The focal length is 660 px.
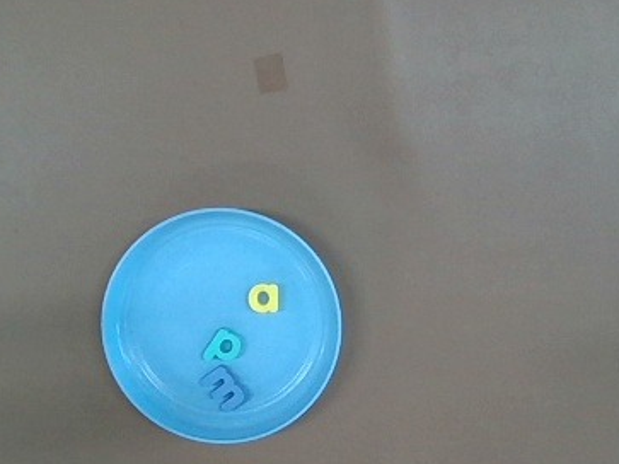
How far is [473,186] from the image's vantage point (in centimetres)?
55.6

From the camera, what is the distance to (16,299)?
0.563m

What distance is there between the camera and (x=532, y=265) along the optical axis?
1.844ft

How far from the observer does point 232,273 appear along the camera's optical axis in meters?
0.556

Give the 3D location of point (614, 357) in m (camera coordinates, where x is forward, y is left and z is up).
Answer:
(0.569, -0.265, -0.109)

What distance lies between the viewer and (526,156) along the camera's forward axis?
1.819 feet

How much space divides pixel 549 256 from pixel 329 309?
193mm

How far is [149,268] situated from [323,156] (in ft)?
0.567

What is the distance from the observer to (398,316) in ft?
1.855

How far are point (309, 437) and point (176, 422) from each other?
0.116 metres

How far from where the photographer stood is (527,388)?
22.46 inches

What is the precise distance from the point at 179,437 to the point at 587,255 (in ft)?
1.266

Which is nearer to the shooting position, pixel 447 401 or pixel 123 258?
pixel 123 258

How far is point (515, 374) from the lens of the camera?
1.869 ft

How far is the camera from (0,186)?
21.86 inches

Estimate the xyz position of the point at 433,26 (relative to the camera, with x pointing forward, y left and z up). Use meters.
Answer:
(0.546, -0.102, 0.167)

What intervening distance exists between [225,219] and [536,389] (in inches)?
12.03

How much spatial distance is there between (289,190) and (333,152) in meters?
0.048

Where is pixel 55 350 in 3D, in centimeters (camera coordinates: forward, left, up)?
(56.7, 22.0, -10.3)

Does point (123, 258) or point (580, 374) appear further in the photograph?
point (580, 374)
